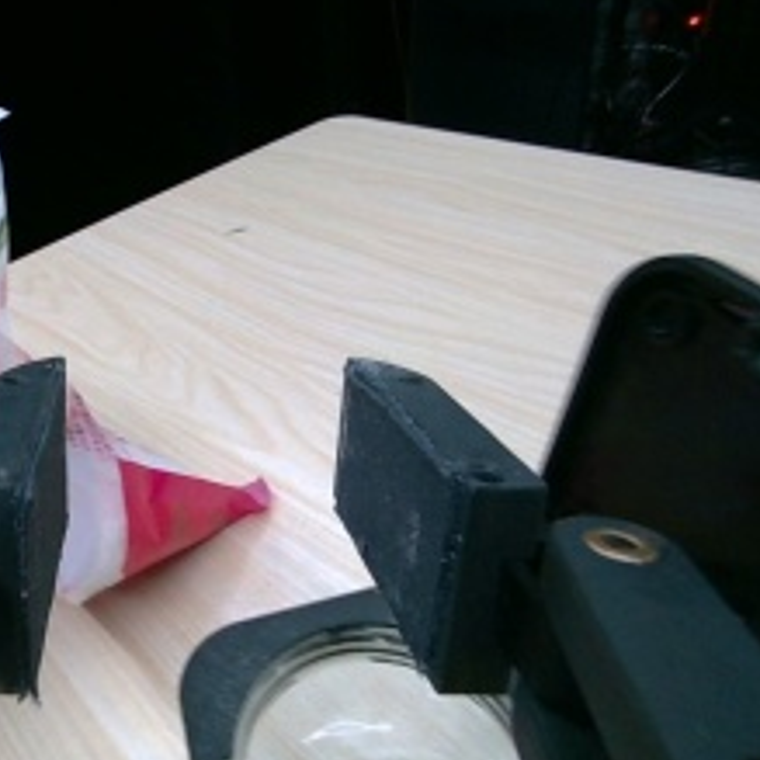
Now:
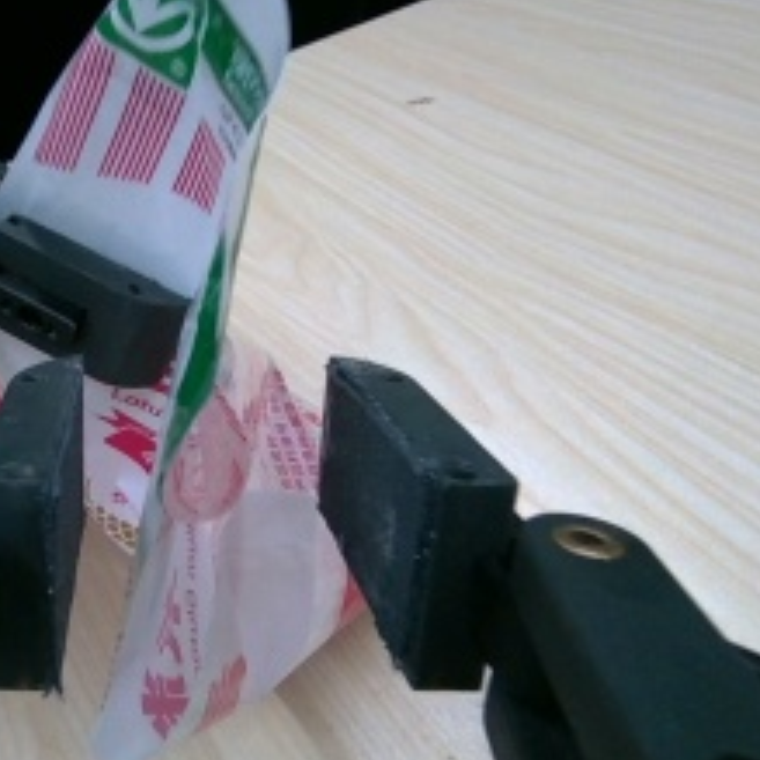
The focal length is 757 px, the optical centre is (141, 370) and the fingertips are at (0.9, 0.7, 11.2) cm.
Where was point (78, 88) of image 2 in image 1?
out of view
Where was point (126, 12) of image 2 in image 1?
out of view
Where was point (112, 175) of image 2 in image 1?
out of view
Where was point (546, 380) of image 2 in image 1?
[317, 418]
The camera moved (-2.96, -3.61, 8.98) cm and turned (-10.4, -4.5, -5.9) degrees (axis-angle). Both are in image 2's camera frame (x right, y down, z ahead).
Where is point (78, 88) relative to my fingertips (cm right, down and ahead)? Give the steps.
Same point in image 1: out of view, so can't triangulate
Depth by eye: about 13.0 cm
Right of the camera = (x - centre x) * depth / focal length = (78 - 141) * 13.0 / 757 = -1.1 cm
Down from the camera = (y - centre y) * depth / focal length = (88 - 370) * 13.0 / 757 = -4.8 cm
From the fingertips = (right, down, depth) - fingertips = (-1.1, -4.8, 13.0) - (0.9, 0.7, 11.2) = (-2.0, -5.5, 1.8) cm
Is that point where the fingertips would close? no
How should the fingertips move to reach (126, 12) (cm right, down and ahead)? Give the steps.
Same point in image 1: out of view, so can't triangulate
Depth by eye: about 12.0 cm
Right of the camera = (x - centre x) * depth / focal length = (126 - 141) * 12.0 / 757 = -0.2 cm
Down from the camera = (y - centre y) * depth / focal length = (12 - 370) * 12.0 / 757 = -5.7 cm
From the fingertips = (right, down, depth) - fingertips = (-0.2, -5.7, 12.0) - (0.9, 0.7, 11.2) = (-1.1, -6.4, 0.8) cm
Is that point where the fingertips would close? no
